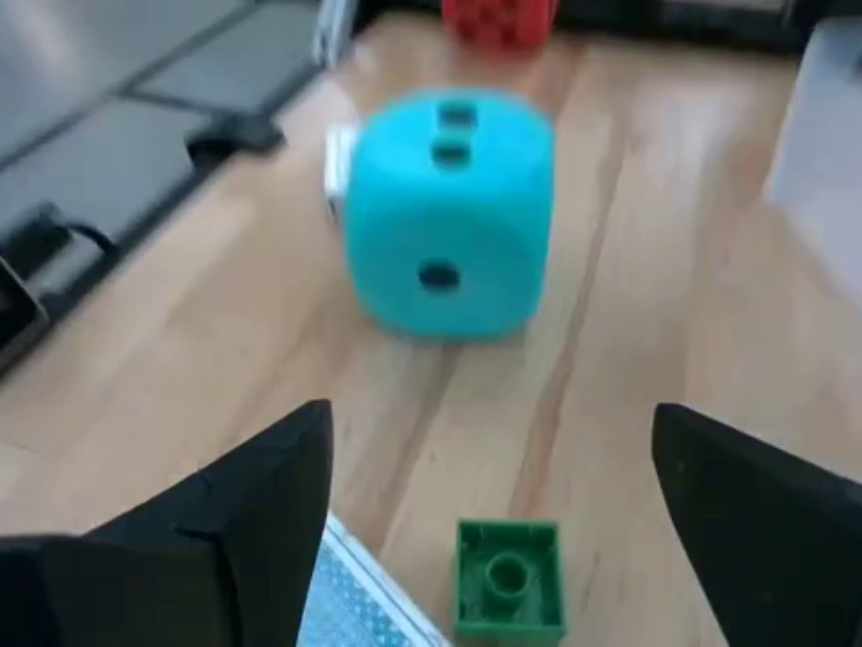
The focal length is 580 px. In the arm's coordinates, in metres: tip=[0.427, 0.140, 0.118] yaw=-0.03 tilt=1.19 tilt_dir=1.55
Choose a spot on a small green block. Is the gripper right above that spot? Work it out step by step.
Small green block: pixel (509, 577)
Going straight down, the gripper lands at: (485, 617)
Error right in the image: about 0.008 m
Error up in the image: about 0.011 m
Image right, in the arm's axes = (cos(yaw), sin(yaw)) = (cos(-0.03), sin(-0.03)) = (1.000, -0.030)
Image up, in the arm's axes = (-sin(yaw), cos(yaw)) = (0.030, 1.000)
Move = error right * image right + error up * image up = 0.008 * (1.000, -0.030) + 0.011 * (0.030, 1.000) = (0.008, 0.011) m
Target = tip + move = (0.427, 0.140) + (0.008, 0.011) = (0.435, 0.151) m
Length of the move = sqrt(0.008^2 + 0.011^2) = 0.014 m
Lined up (within 0.02 m)? 0.014 < 0.02, so yes
